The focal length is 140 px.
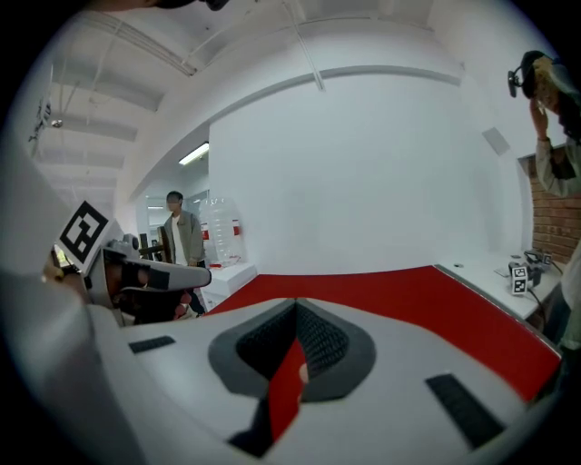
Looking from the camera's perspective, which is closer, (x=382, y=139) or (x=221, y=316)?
(x=221, y=316)

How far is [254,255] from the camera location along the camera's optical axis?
3.139 feet

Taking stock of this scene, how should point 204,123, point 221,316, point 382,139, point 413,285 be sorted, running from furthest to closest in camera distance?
point 204,123
point 382,139
point 413,285
point 221,316

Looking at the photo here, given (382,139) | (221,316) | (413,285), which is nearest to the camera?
(221,316)

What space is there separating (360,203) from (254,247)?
74.4cm

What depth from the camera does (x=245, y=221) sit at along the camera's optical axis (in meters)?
0.950

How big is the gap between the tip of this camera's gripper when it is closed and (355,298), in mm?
574

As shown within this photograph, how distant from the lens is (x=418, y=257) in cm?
63.9

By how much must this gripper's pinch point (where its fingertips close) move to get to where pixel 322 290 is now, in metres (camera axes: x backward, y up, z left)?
(-0.551, -0.248, -0.160)

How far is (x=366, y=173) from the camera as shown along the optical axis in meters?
0.688

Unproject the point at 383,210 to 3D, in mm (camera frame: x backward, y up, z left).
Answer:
(-682, 116, -508)

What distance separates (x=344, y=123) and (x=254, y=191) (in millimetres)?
732

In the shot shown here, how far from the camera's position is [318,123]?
73.0 centimetres

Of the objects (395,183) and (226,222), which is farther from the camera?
(226,222)

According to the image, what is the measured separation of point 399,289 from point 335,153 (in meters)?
0.800

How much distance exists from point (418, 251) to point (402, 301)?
391 mm

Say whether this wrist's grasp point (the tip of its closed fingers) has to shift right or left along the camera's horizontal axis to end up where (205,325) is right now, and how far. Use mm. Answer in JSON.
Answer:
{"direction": "left", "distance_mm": 40}

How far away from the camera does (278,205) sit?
0.865 meters

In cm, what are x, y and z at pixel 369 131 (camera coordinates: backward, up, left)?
(-64.6, 59.4, -45.9)

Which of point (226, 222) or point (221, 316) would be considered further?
point (226, 222)

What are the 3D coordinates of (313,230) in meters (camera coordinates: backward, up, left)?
(-0.814, 0.004, -0.125)

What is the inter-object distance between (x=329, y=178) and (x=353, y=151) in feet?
0.726

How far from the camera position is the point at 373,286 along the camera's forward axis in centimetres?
59.7

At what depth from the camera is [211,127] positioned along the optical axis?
988mm

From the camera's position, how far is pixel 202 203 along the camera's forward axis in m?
0.755

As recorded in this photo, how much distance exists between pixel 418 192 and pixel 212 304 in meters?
1.426

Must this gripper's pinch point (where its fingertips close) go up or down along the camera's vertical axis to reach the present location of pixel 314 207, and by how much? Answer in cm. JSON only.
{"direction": "up", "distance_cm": 19.2}
